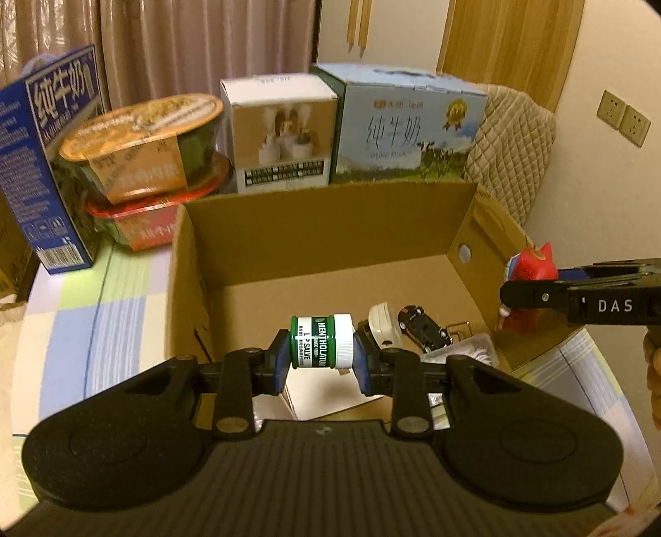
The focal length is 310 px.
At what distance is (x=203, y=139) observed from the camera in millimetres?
303

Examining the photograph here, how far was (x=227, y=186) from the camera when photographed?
0.371m

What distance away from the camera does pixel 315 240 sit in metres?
0.331

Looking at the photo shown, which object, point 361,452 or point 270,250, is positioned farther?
point 270,250

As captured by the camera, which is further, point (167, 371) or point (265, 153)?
point (265, 153)

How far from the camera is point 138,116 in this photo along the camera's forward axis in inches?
11.15

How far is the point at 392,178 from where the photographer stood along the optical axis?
18.05 inches

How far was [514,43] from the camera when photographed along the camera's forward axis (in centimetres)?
46.7

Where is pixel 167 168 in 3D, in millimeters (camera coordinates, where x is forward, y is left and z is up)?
(291, 167, 101)

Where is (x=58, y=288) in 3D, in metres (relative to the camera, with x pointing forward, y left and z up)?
(0.312, 0.371, -0.037)

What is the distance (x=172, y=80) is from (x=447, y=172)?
1155 mm

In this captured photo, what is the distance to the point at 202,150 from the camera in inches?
12.47

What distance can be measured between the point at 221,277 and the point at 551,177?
0.959 meters

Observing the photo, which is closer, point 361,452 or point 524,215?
point 361,452

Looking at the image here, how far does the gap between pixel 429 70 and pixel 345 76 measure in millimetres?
317

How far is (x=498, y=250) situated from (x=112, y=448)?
365 mm

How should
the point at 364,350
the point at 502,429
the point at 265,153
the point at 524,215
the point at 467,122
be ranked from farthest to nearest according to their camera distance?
the point at 524,215
the point at 467,122
the point at 265,153
the point at 364,350
the point at 502,429

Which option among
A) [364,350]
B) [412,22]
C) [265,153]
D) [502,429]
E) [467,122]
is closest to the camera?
[502,429]

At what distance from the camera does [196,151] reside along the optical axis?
30.8cm

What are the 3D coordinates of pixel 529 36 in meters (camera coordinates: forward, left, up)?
(0.455, -0.490, 0.538)

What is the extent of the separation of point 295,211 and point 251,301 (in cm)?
11.8

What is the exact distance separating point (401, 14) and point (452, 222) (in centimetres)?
55.9

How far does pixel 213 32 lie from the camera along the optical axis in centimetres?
88.8
